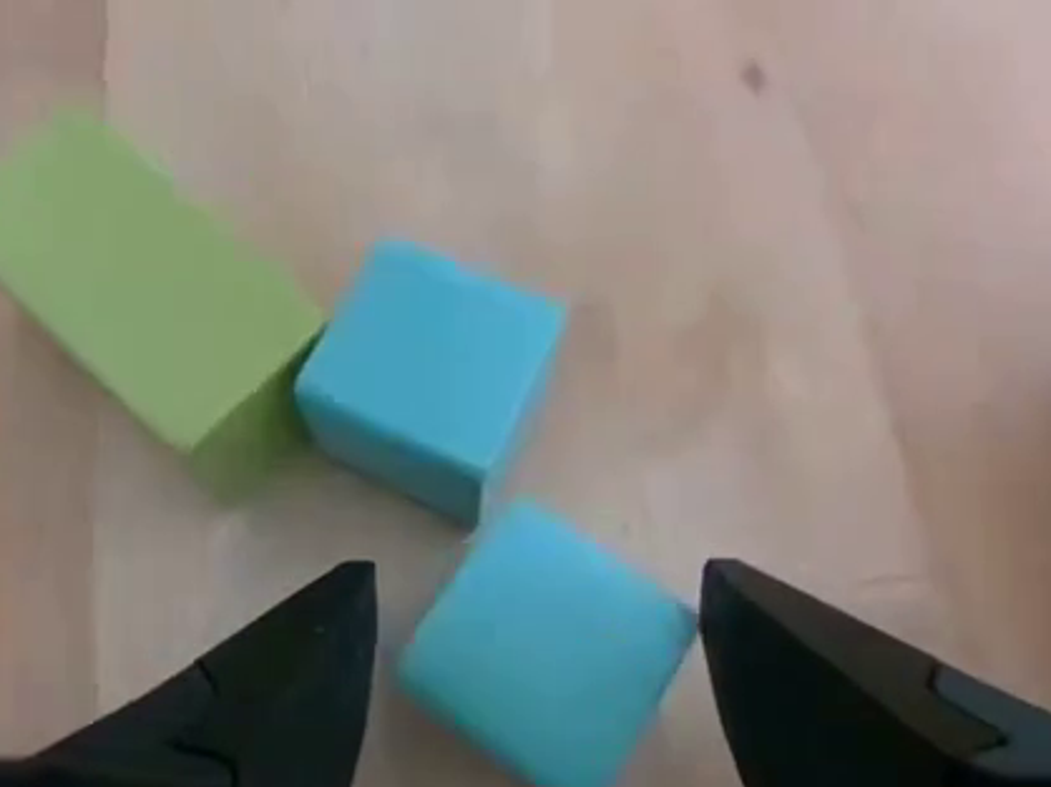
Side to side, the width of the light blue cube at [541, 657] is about 3 cm.
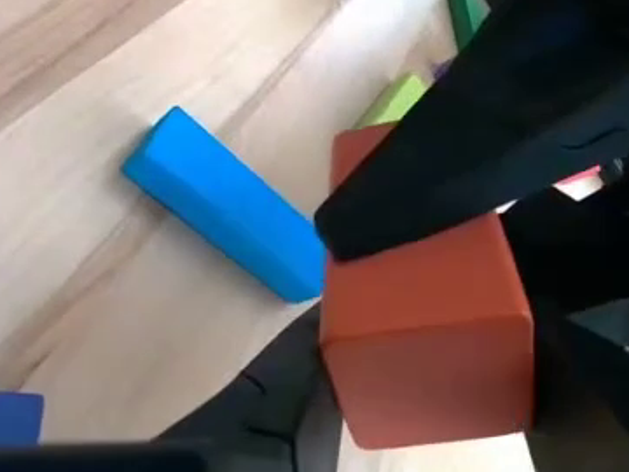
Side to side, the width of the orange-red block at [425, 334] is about 3 cm.
